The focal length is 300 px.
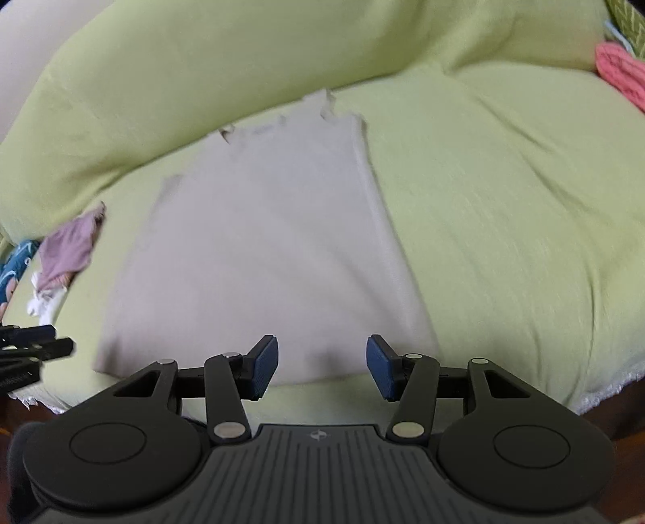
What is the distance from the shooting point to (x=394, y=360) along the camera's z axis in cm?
9.8

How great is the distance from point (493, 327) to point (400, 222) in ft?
0.420

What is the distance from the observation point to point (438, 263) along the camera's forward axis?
0.766 ft

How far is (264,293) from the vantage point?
0.872 feet

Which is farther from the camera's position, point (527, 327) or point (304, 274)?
point (304, 274)

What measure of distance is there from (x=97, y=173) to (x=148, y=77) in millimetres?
378

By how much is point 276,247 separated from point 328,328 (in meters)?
0.107

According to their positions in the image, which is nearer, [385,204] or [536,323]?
[536,323]

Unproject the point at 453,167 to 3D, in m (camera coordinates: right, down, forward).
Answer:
(0.150, -0.113, 0.296)

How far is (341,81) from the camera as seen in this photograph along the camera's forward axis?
1.800 feet

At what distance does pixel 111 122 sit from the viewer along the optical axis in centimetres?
56.3

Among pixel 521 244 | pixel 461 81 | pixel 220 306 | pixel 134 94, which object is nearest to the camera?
pixel 521 244

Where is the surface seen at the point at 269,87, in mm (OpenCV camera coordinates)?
(-104, -385, 548)

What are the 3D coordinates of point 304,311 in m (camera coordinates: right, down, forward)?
(-0.011, 0.035, 0.243)

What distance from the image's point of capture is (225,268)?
301 mm

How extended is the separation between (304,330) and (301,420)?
71 mm

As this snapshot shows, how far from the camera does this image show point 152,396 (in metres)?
0.064

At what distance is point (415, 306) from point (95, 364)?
0.374 m

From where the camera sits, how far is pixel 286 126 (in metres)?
0.471

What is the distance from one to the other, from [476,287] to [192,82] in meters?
0.653

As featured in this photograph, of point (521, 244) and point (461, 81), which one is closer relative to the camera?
point (521, 244)

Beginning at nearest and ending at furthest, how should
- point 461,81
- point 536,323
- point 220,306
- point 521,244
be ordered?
point 536,323 → point 521,244 → point 220,306 → point 461,81

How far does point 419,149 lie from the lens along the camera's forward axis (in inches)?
13.04
